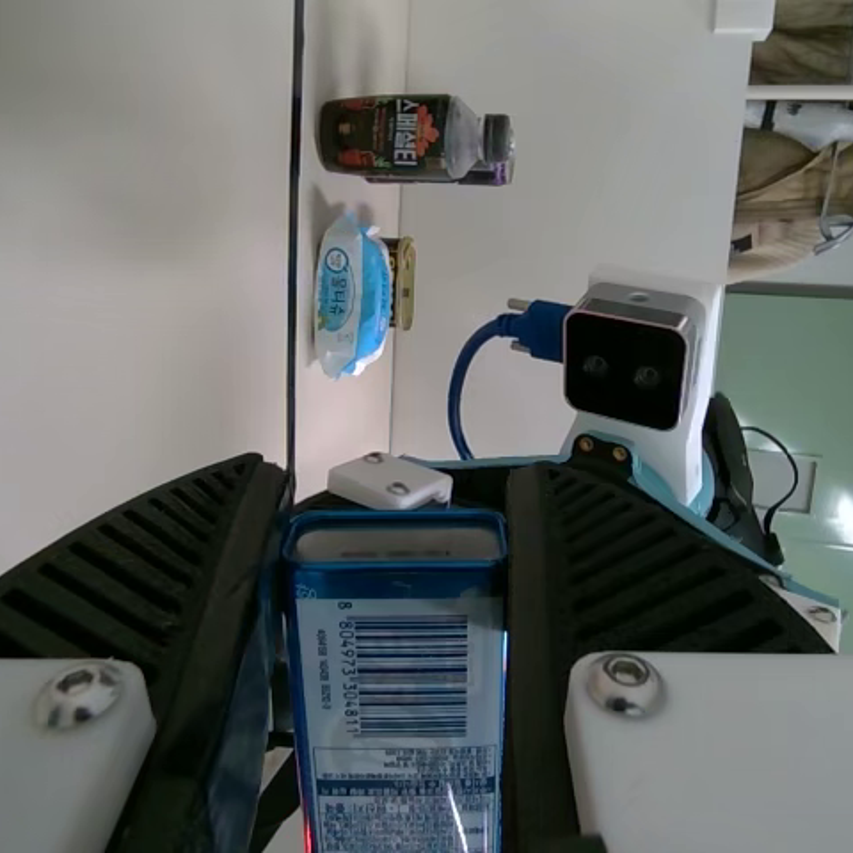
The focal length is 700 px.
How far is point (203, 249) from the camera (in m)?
0.46
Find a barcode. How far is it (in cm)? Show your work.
Pixel: (413, 667)
Edges: (359, 678), (467, 675)
Size in pixels = sqrt((467 - 359)^2 + (678 - 675)^2) = 108 px
Physical size: about 1.7 cm
Depth = focal length * physical size / size in pixels = 700 * 1.7 / 108 = 11.0 cm
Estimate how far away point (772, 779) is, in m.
0.06
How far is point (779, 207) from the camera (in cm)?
108.4
